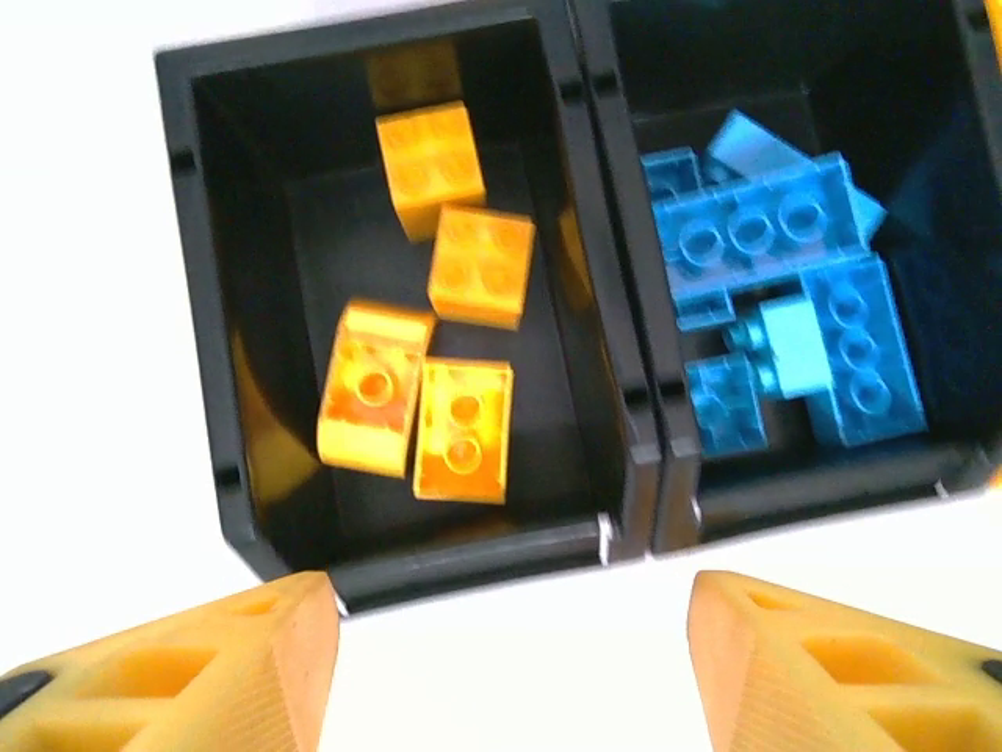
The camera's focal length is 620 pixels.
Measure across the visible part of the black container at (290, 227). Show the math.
Actual span ≈ 11.8 cm
Edge pixels: (198, 341), (620, 273)
Apparent span = √((620 - 198)² + (341 - 273)²) = 427 px
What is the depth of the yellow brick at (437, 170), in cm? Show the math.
Actual span ≈ 3.1 cm
Edge pixels: (389, 181), (477, 162)
Apparent span = √((477 - 389)² + (181 - 162)²) = 90 px
Distance = focal length · actual span / apparent span = 620 · 3.1 / 90 = 21.4 cm
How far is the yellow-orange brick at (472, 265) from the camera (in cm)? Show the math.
Actual span ≈ 3.3 cm
Edge pixels: (432, 259), (528, 274)
Apparent span = √((528 - 432)² + (274 - 259)²) = 97 px
Distance = focal length · actual span / apparent span = 620 · 3.3 / 97 = 21.1 cm
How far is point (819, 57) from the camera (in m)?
0.228
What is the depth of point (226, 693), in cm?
6.1
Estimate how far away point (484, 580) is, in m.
0.203
